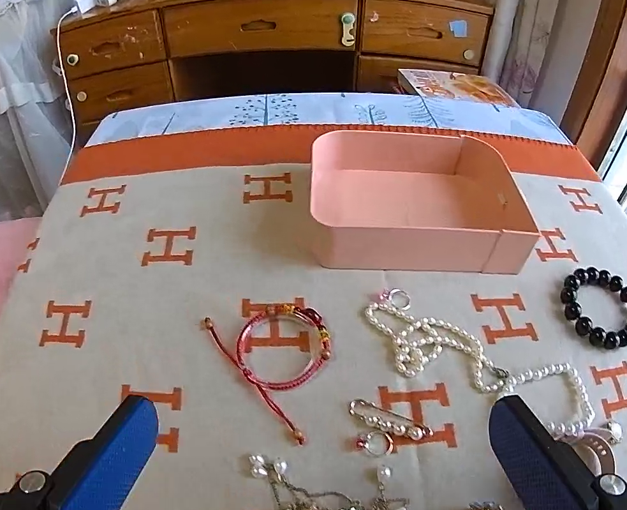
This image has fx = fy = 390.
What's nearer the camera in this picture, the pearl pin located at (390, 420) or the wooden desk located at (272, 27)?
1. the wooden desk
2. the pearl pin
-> 2
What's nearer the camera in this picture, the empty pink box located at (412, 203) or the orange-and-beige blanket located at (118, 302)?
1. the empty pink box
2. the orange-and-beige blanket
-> 2
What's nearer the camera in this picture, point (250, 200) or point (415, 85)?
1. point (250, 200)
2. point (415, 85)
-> 1
